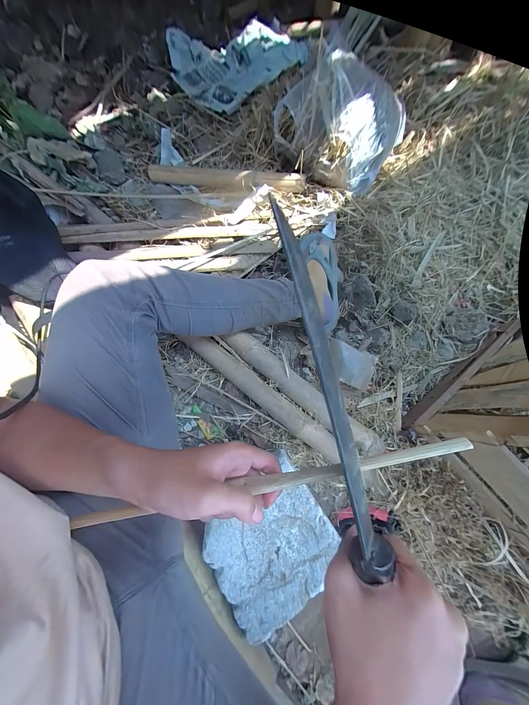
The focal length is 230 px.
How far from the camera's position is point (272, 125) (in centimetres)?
65.9

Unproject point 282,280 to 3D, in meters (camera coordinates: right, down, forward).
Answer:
(0.040, -0.156, 0.509)

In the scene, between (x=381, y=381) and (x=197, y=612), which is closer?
(x=197, y=612)

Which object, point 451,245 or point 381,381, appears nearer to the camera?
point 381,381

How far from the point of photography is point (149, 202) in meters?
0.629

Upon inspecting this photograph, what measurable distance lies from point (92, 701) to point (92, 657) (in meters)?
0.023

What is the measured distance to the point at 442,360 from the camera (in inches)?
21.79

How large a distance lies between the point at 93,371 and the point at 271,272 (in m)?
0.466

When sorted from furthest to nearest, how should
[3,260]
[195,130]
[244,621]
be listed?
[195,130], [3,260], [244,621]

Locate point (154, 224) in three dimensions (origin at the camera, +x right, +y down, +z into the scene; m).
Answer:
(-0.266, -0.310, 0.567)

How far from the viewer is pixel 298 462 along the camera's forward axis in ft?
1.602

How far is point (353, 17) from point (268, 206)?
0.845m

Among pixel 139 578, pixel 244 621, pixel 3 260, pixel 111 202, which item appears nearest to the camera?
pixel 139 578

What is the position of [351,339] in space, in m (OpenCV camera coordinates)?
(0.216, -0.033, 0.582)

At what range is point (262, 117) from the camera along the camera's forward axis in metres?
0.625

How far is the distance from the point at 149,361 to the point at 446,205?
843mm

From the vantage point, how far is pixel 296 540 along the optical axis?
374 millimetres

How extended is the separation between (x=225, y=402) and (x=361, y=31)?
1.359 m

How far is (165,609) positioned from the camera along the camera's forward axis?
25.2 centimetres

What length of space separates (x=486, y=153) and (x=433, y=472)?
2.840ft

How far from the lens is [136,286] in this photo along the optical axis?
0.370 m

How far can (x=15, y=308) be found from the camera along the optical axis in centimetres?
48.7

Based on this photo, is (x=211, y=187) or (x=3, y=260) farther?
(x=211, y=187)
